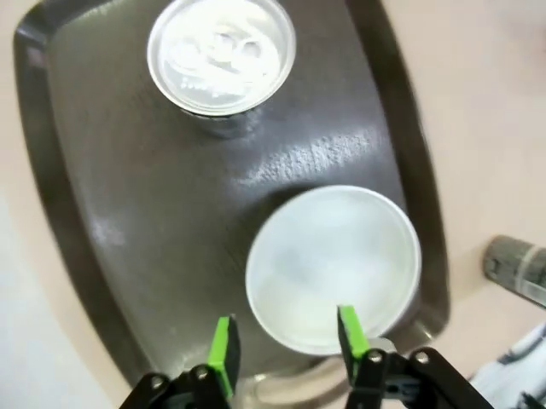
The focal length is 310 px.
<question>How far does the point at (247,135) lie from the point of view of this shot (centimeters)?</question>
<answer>21.9 centimeters.</answer>
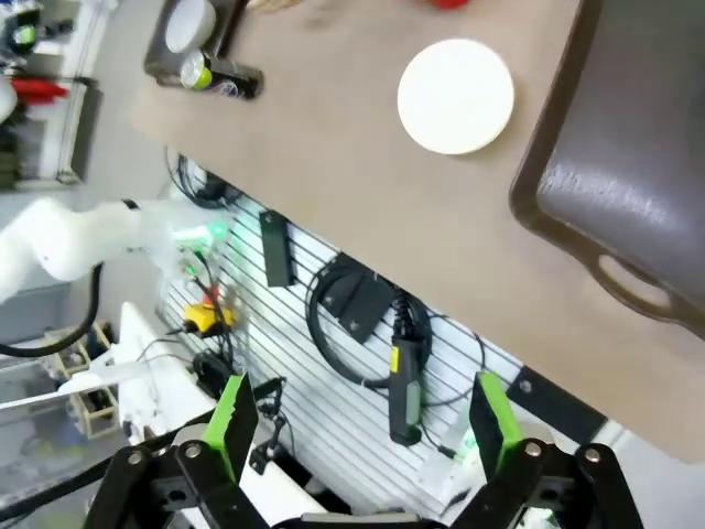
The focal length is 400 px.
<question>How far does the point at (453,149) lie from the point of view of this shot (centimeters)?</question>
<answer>34.4 centimeters.</answer>
